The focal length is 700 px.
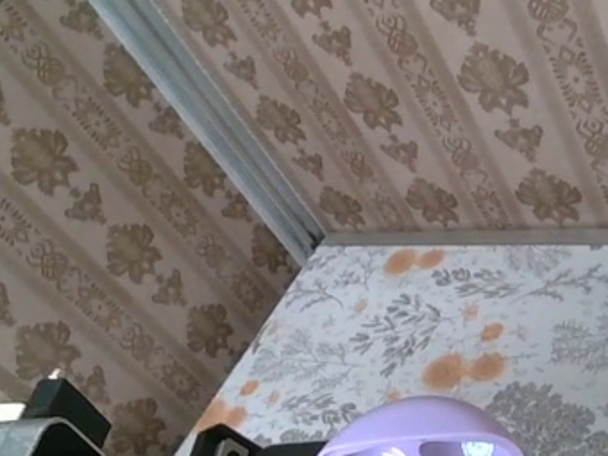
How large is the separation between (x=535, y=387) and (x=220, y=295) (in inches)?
17.30

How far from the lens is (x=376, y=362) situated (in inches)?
26.10

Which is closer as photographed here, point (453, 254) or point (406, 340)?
point (406, 340)

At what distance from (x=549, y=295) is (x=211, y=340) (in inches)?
16.66

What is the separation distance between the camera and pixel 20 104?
715 millimetres

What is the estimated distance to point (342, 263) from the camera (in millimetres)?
822

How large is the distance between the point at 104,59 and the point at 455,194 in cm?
39.8

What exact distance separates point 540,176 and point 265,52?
0.305 meters

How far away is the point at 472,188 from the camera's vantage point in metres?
0.718

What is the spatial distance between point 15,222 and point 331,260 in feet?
1.137

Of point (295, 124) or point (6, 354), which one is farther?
point (295, 124)

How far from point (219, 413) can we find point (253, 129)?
33.6 cm

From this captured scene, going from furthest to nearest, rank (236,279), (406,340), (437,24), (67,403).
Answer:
(236,279) > (406,340) > (437,24) > (67,403)

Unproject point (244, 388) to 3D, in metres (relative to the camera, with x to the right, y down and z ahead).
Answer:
(-0.064, 0.175, 0.750)

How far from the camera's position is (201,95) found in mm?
827

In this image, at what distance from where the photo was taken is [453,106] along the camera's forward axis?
25.58 inches

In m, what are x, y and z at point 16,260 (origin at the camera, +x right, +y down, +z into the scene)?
(-0.282, 0.033, 0.707)

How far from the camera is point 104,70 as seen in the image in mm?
774

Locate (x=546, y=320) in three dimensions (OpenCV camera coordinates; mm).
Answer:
(207, 79, 580)

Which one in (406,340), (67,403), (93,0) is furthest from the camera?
(93,0)

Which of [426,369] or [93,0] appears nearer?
[426,369]

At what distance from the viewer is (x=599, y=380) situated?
505 mm

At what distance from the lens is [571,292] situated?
0.588 metres
